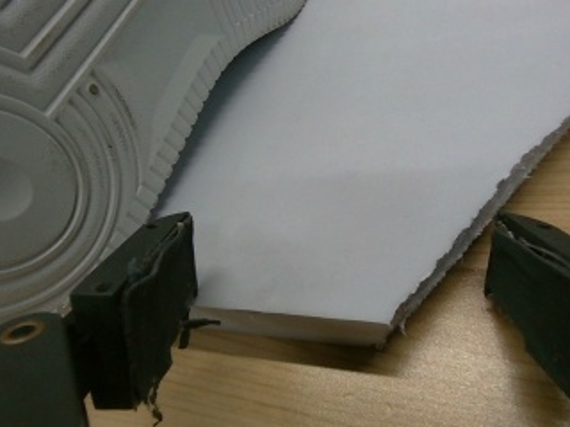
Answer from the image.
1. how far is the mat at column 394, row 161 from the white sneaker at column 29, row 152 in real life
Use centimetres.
9.7 cm.
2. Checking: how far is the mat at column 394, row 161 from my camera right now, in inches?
4.6 in.
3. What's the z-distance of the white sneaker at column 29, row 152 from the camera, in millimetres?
94 mm.
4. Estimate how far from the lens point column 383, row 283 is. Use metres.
0.097 m.
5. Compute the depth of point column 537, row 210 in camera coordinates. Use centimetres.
11.3 cm.
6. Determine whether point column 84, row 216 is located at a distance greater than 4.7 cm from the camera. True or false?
True.
